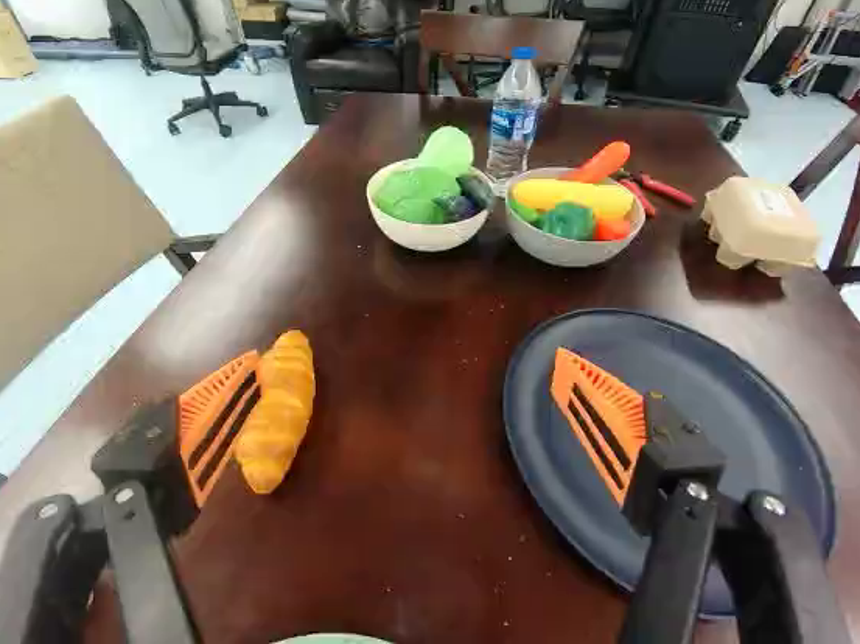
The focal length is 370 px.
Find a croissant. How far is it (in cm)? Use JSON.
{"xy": [274, 430], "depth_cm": 29.2}
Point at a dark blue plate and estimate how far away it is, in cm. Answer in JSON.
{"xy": [772, 450], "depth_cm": 30.0}
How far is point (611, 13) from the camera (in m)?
2.639
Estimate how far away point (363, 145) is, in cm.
72.2
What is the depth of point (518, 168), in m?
0.560
